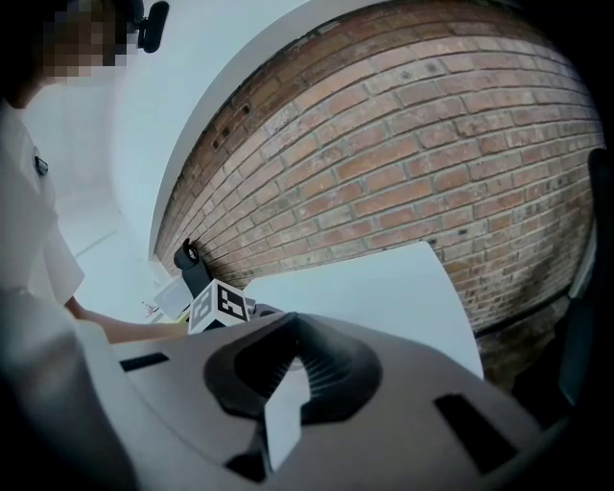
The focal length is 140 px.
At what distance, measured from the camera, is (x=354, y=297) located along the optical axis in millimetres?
339

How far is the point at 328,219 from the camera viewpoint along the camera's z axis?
0.450 meters

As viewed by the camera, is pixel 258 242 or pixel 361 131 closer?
pixel 361 131

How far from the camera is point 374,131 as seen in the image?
0.289 metres

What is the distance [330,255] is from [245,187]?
0.404 meters

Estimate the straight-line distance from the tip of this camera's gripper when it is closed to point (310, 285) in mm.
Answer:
385

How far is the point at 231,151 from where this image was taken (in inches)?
17.30

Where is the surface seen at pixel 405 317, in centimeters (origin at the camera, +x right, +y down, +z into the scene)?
(18.5, 14.0, 22.3)

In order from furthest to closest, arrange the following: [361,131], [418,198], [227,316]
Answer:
1. [418,198]
2. [361,131]
3. [227,316]

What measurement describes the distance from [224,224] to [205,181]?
8.60 inches

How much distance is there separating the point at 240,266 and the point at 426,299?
78.9cm

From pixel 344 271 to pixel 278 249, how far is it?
0.281 meters

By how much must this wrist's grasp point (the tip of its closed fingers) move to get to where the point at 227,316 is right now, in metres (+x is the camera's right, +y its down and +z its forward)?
(-0.090, 0.037, 0.047)

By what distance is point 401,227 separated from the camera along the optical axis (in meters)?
0.379

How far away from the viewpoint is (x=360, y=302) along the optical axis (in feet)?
1.043

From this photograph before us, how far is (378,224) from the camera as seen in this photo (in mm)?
402

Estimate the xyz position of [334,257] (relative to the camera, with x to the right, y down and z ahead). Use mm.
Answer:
(99, 51, 511)

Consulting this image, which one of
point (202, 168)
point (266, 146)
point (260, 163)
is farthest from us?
point (202, 168)

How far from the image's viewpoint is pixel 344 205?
0.412 meters

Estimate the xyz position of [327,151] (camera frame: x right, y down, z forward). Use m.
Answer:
(0.057, -0.249, 0.354)

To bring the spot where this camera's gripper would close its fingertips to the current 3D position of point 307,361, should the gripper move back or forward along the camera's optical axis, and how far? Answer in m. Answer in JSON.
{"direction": "back", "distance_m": 0.018}

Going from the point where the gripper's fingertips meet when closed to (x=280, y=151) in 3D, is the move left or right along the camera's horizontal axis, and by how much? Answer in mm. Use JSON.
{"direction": "left", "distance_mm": 72}

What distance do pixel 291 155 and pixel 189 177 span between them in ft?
1.861

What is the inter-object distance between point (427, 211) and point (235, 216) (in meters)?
0.689

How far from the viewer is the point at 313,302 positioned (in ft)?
1.316

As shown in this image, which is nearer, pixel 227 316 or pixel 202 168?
pixel 227 316

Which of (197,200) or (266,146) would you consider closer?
(266,146)
